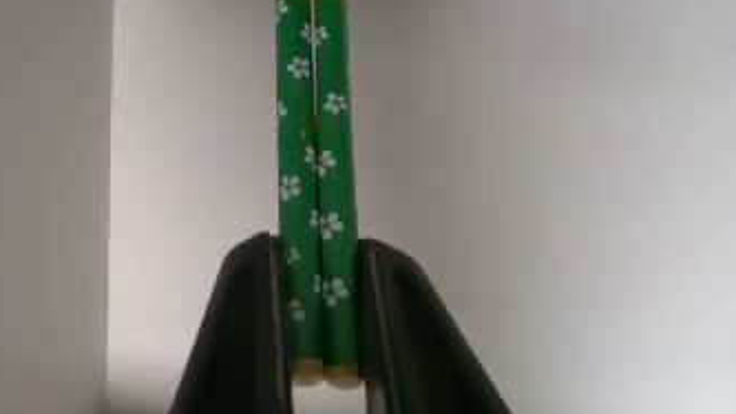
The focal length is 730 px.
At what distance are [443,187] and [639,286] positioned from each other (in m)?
0.08

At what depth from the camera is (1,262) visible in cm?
21.0

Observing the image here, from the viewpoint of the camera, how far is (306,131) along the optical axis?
13.3 cm

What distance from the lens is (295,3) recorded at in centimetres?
14.2

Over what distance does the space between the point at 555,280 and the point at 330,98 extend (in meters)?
0.17

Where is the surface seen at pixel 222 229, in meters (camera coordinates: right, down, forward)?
(-0.058, 0.009, 0.284)

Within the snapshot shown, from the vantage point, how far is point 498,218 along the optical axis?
11.04 inches

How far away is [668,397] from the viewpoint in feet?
0.95

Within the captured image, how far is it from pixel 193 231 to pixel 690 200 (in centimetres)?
18.4

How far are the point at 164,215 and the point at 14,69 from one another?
89 millimetres

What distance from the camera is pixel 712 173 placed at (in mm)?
276

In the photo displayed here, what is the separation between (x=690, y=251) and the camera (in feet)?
0.92

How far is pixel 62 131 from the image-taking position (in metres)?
0.24

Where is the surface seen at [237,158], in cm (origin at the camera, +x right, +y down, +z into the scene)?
(-5.1, -1.9, 27.9)

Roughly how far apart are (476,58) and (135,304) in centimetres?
16.3

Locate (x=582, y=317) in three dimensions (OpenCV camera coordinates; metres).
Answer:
(0.080, 0.043, 0.285)

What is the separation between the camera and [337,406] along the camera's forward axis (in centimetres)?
28.4

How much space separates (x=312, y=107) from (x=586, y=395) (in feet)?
0.66
